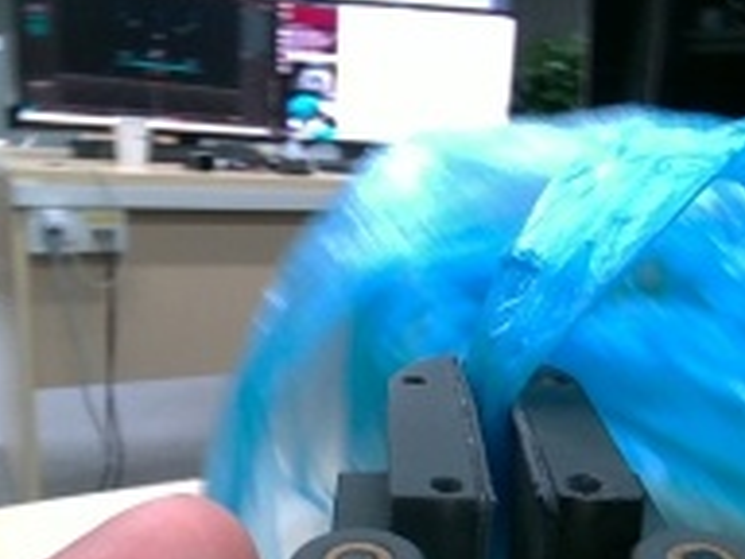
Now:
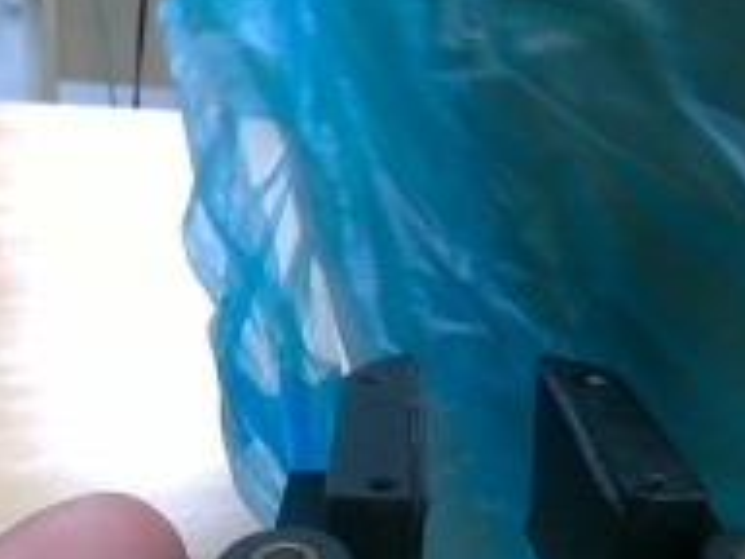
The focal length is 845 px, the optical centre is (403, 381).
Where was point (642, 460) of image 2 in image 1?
on the gripper
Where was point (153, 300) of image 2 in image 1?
out of view
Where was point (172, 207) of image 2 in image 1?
out of view
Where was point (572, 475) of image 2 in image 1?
on the gripper
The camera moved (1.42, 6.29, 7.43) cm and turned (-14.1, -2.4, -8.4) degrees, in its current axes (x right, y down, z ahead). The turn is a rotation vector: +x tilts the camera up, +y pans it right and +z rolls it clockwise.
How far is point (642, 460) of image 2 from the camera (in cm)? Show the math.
In image 1: it moves with the camera, so can't triangulate
Depth ~ 8.2 cm
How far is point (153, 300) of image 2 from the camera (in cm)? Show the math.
In image 1: out of view, so can't triangulate
Depth ~ 30.5 cm
